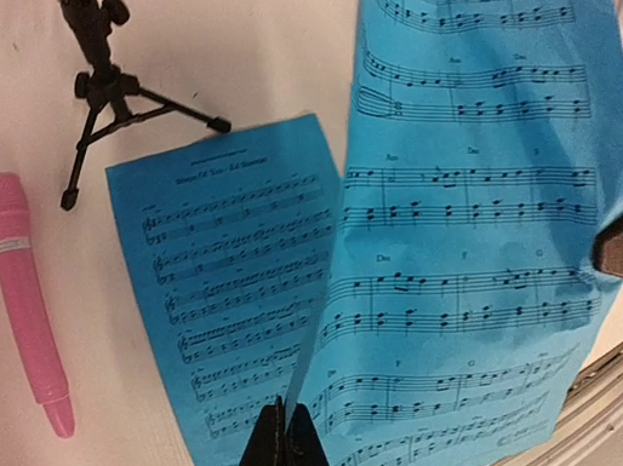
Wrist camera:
Where along the depth axis is the surface at <615, 225>, counting from the camera? (Unit: cm) No need to be exact.
14 centimetres
From where this photo was taken, how far away is the surface at <588, 276>? (Unit: cm) No need to be exact.
17 centimetres
need distance the surface at <144, 179> to the surface at <615, 225>
(Unit: cm) No need to be exact.
35 centimetres
What's the range from the camera to the surface at <80, 252>? (Unit: cm) No need to be exact.
33 centimetres
Work out how far the surface at <262, 212> is from the camera's viewpoint. (Unit: cm) No need to be exact.
37 centimetres
what depth is the surface at <316, 177> at
(Unit: cm) No need to be exact.
39 centimetres
What depth does the camera see the surface at <56, 35> at? (Unit: cm) No need to be exact.
34 centimetres
Please report the distance between the lens and the surface at <144, 179>. (Unit: cm) No need to be exact.
35 centimetres
